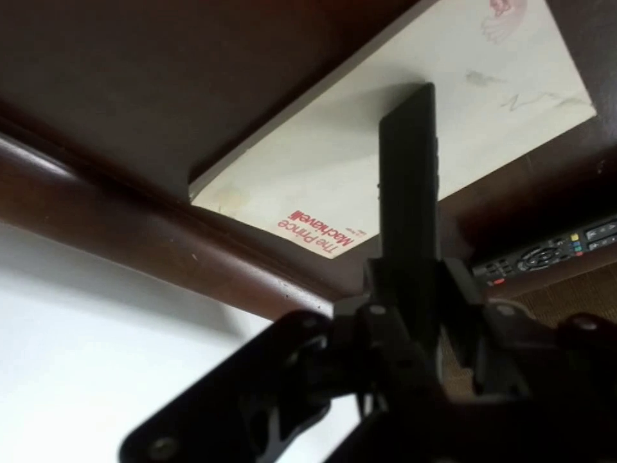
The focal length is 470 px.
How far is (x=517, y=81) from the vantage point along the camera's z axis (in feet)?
0.726

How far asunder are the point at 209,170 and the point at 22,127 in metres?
0.087

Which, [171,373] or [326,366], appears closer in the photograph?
[326,366]

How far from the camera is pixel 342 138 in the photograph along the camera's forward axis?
24.2cm

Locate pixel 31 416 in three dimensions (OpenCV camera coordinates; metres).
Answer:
(-0.197, 0.132, 0.343)

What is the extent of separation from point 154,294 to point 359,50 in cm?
31.5

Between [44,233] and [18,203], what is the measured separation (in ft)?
0.066

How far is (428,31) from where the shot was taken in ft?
0.635

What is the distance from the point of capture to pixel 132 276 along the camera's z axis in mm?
420

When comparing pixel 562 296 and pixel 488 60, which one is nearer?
pixel 488 60

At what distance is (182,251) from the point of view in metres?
0.289

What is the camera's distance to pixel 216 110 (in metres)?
0.224

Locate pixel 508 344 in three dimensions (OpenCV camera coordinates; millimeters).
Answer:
(44, 25, 103)

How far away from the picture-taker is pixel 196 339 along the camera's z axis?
0.467 m

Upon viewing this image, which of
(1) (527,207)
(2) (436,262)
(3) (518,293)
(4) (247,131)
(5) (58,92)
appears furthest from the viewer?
(3) (518,293)

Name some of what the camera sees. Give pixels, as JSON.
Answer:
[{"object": "dark strip", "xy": [406, 187]}]

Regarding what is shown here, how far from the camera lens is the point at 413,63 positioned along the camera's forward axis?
20.6 centimetres

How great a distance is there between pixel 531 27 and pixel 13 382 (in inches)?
15.08
